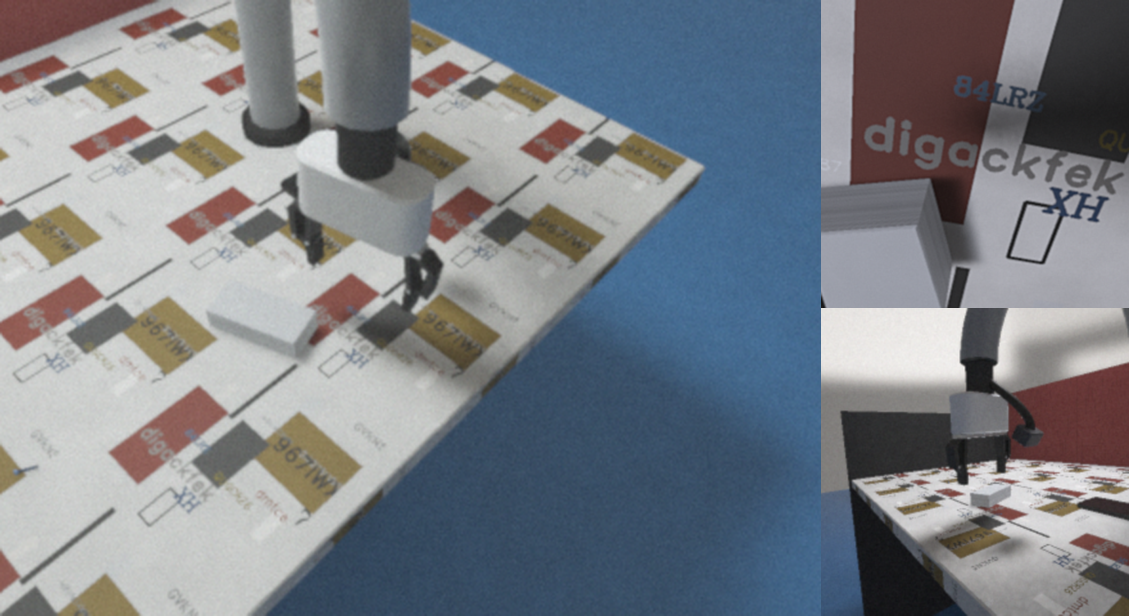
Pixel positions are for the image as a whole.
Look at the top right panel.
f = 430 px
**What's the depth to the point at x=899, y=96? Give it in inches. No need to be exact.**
Somewhere near 6 inches.

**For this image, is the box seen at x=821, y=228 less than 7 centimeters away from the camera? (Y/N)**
N

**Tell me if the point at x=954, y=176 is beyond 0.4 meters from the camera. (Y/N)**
N

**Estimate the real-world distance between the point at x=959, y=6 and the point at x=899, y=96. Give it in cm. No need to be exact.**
About 4 centimeters apart.

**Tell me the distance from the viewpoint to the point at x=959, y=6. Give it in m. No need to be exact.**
0.13 meters or so.

